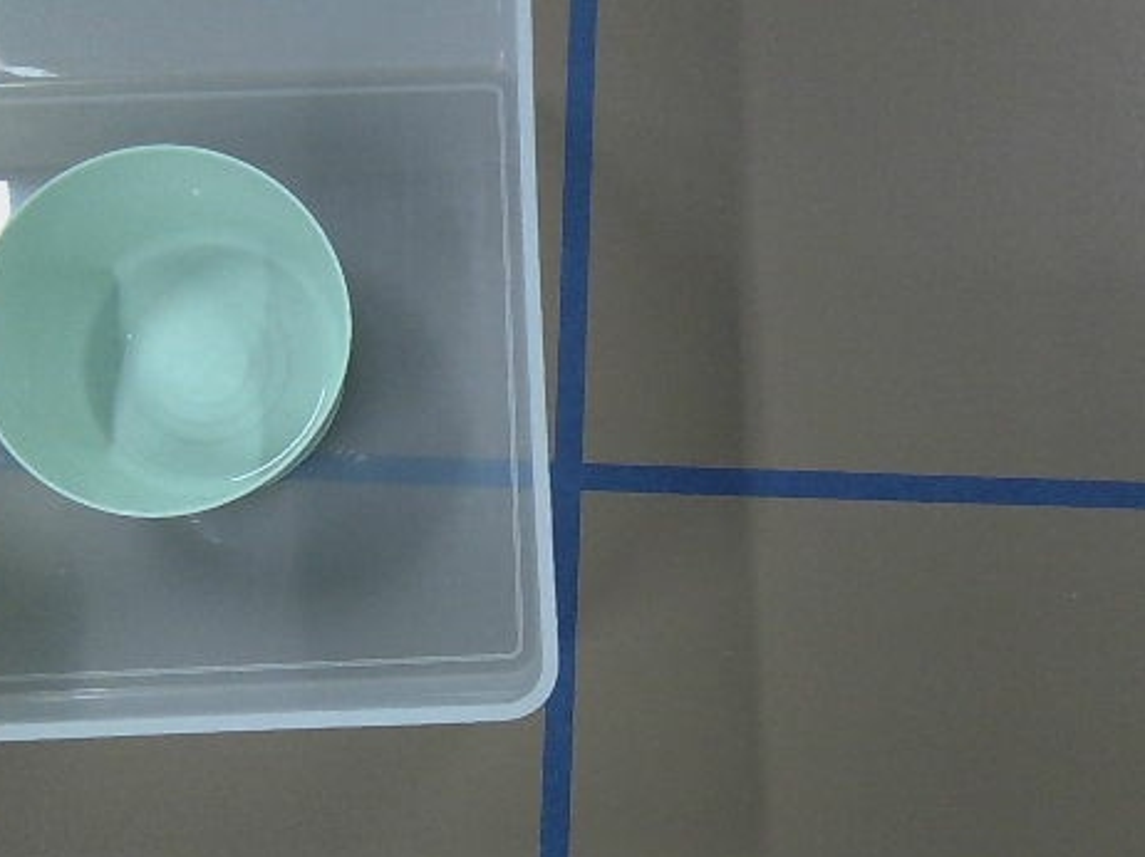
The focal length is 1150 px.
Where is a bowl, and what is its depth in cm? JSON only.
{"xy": [162, 318], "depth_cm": 40.4}
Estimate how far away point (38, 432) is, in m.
0.373
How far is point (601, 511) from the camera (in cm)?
40.7
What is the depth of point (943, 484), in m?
0.412
